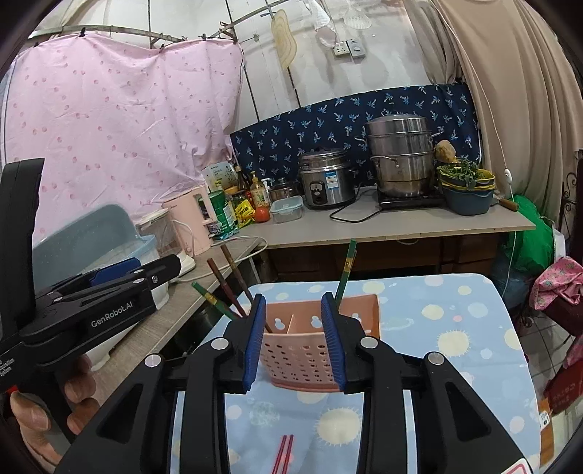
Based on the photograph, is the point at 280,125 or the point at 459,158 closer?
the point at 459,158

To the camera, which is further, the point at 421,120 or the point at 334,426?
the point at 421,120

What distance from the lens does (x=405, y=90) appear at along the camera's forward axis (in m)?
0.847

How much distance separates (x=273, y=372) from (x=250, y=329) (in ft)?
0.934

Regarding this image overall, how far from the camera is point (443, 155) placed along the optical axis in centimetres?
75.4

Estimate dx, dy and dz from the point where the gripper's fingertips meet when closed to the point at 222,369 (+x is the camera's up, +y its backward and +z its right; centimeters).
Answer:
(-0.7, 6.2, -2.6)

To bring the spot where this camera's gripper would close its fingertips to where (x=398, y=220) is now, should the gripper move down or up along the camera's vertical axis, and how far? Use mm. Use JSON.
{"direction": "up", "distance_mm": 126}

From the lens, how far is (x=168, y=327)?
0.444m

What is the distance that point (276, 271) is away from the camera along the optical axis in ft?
3.371

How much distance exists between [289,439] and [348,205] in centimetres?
94.0

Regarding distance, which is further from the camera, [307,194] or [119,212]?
[307,194]

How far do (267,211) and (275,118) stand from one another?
1.865 ft

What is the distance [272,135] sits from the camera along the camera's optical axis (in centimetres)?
121.0

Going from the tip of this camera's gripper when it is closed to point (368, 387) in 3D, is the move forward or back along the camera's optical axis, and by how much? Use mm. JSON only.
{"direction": "back", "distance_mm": 66}

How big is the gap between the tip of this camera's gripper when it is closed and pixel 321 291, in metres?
0.441

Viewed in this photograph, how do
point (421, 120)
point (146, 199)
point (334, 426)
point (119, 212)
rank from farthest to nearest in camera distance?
point (146, 199) > point (421, 120) > point (119, 212) > point (334, 426)

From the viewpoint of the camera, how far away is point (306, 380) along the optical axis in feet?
0.995

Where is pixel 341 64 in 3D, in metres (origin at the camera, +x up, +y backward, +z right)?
(1.037, -0.972, 0.278)

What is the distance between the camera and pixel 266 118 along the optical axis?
1264 millimetres

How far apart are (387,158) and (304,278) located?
0.607m

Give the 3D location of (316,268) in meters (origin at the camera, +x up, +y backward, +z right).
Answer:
(-0.100, -0.948, 0.099)

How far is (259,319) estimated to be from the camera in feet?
0.331

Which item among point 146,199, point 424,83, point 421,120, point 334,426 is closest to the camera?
point 334,426

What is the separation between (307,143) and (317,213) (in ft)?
1.487

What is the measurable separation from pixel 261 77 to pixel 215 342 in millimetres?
1532

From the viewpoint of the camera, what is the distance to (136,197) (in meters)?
0.721

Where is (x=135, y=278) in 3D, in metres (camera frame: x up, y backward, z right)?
(-0.019, -0.104, -0.088)
